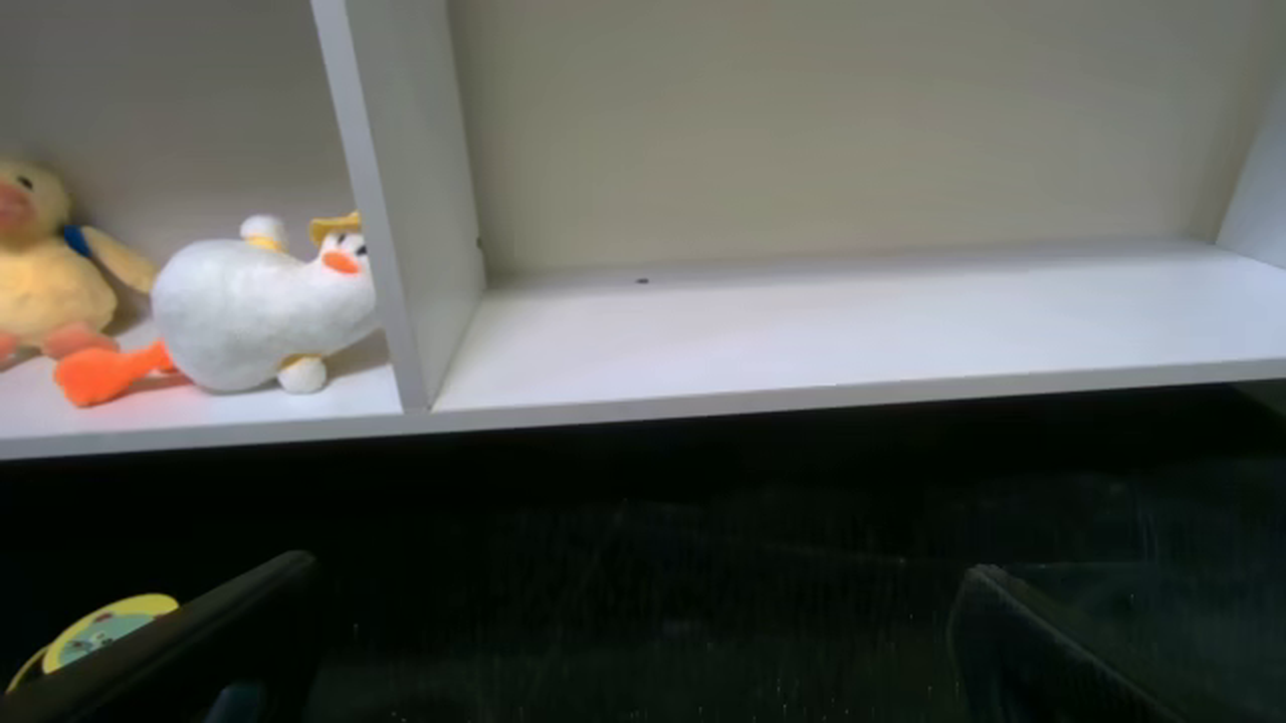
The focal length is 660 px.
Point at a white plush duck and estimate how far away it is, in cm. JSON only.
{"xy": [254, 312], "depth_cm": 31.5}
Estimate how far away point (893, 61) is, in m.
0.429
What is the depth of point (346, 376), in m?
0.347
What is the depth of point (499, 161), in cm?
44.3
